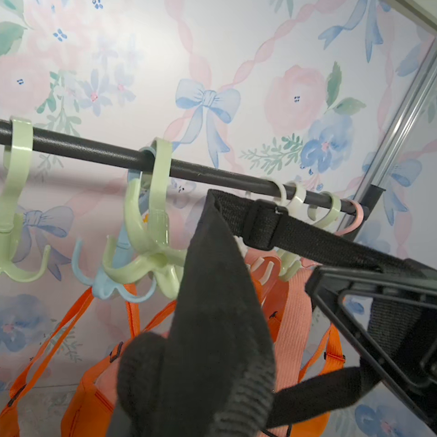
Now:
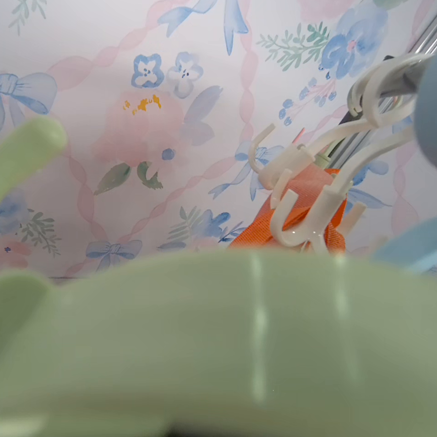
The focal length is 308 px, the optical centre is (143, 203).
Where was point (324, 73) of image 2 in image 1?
[306, 171]
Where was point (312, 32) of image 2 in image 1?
[286, 142]
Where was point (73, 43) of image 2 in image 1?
[86, 181]
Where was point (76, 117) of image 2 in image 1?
[90, 236]
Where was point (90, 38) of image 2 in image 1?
[99, 175]
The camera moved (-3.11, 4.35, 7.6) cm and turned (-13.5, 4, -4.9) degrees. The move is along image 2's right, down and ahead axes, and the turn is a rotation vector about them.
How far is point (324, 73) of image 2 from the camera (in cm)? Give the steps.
Same point in image 1: (306, 171)
Lens distortion: small, but non-square pixels can throw off triangulation
Depth ≈ 65.8 cm
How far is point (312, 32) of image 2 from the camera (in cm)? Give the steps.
Same point in image 1: (286, 142)
Lens distortion: small, but non-square pixels can throw off triangulation
Depth ≈ 59.2 cm
